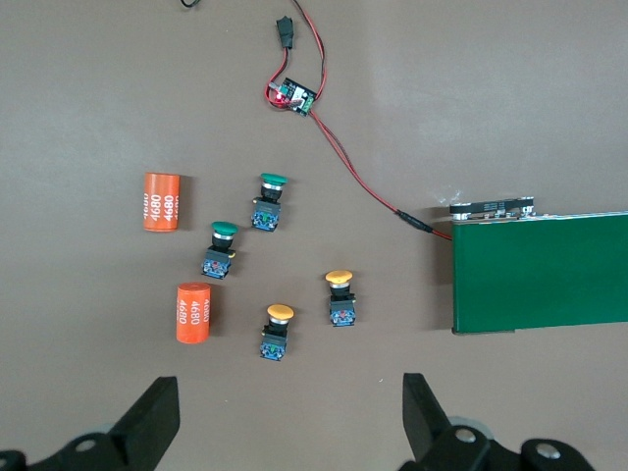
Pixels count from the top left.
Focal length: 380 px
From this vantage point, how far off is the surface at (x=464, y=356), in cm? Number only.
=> 59.2
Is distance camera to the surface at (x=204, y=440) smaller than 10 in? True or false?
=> false
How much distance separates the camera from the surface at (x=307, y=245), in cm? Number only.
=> 56.8
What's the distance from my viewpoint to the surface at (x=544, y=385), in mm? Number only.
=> 598
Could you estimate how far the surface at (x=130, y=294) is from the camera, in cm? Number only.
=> 58.1
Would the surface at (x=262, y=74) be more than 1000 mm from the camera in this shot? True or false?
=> false
